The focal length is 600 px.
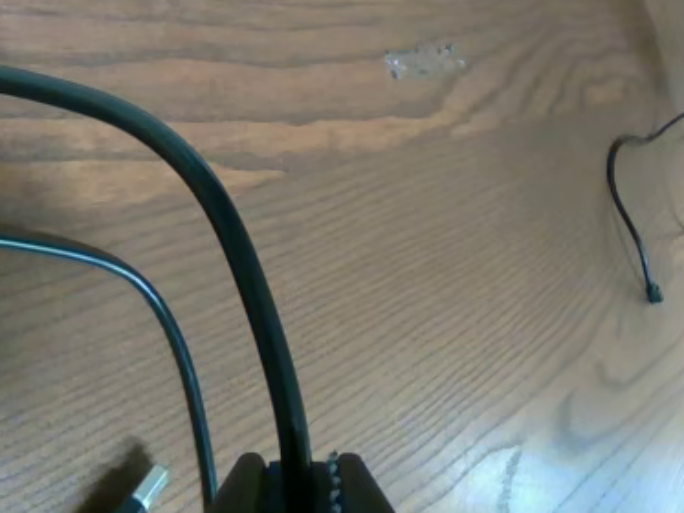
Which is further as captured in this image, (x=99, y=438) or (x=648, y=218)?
(x=648, y=218)

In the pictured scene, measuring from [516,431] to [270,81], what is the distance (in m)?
0.23

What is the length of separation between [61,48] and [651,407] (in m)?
0.49

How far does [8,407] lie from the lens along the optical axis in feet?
0.52

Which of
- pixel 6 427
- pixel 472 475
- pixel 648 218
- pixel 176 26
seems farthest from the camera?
pixel 648 218

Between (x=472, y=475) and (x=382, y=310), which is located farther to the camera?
(x=472, y=475)

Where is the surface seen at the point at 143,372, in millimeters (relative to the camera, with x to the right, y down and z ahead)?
(-64, 38, 188)

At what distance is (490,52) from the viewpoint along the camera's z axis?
1.344 ft

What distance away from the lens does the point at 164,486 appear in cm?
18.6

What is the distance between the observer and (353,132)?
0.948 feet

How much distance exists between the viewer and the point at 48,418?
165 mm

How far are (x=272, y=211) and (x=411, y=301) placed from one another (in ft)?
0.30

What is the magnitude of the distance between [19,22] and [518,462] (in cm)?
31.7

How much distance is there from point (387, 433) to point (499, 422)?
9.5 cm

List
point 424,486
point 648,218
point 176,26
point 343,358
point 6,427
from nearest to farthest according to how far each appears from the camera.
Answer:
point 6,427, point 176,26, point 343,358, point 424,486, point 648,218

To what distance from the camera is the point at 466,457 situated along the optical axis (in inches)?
11.96

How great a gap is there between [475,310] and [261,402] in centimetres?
15.7

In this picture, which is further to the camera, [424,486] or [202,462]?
[424,486]

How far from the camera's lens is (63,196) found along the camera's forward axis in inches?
7.11

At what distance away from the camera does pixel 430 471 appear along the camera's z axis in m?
0.28

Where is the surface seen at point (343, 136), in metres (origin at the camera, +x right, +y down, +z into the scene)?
(0.000, -0.056, 0.283)

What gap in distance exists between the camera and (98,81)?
0.646 ft

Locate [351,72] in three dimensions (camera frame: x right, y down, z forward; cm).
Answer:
(0.4, -9.0, 29.7)
